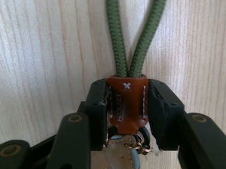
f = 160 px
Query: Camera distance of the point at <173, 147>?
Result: About 7.6 centimeters
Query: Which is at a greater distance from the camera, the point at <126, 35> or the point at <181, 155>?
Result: The point at <126, 35>
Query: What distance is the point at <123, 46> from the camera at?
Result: About 9.6 centimeters
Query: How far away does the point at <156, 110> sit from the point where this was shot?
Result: About 7.8 centimeters
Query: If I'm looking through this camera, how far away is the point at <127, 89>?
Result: About 8.4 centimeters
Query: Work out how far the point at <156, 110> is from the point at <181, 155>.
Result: About 2.3 centimeters
